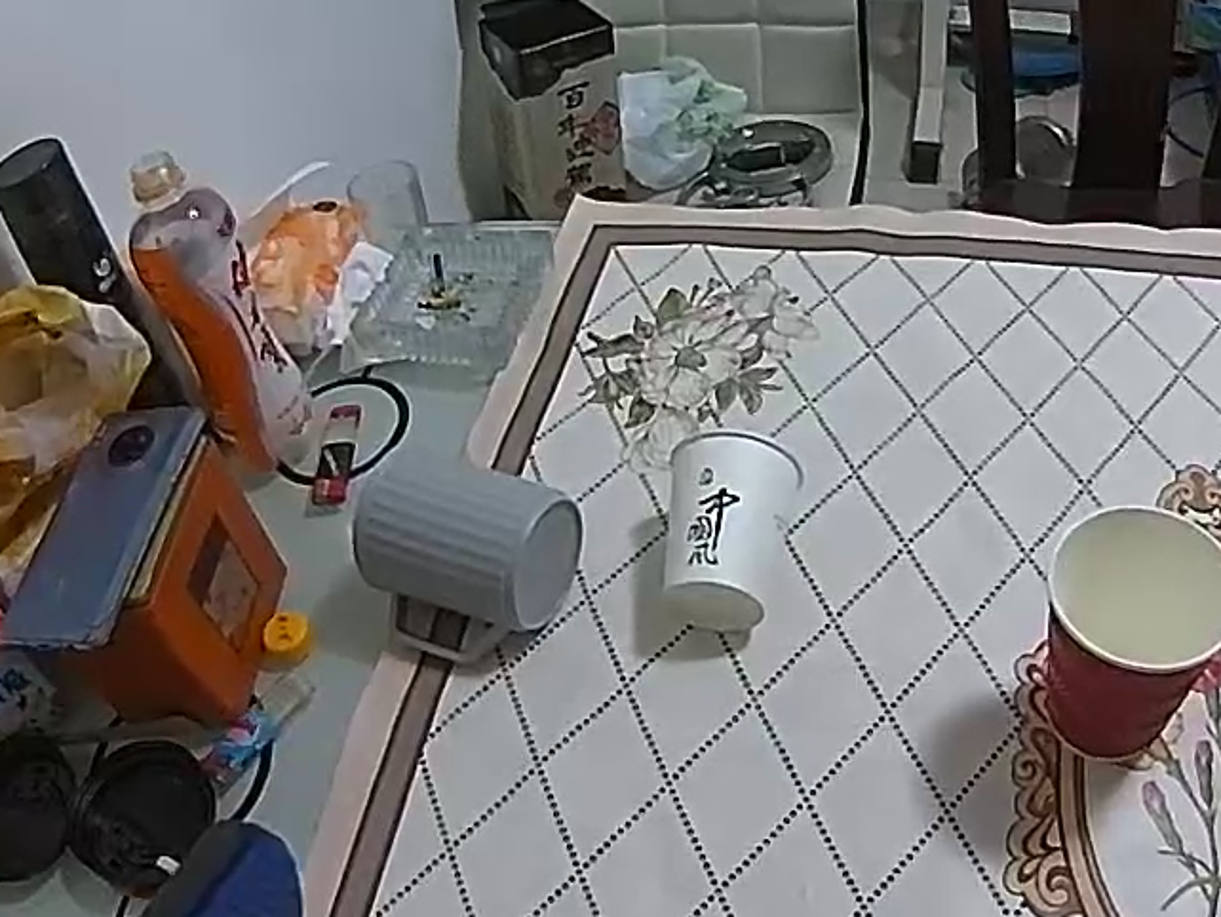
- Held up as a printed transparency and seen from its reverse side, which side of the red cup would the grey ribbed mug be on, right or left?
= right
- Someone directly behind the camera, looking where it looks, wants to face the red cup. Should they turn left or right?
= right
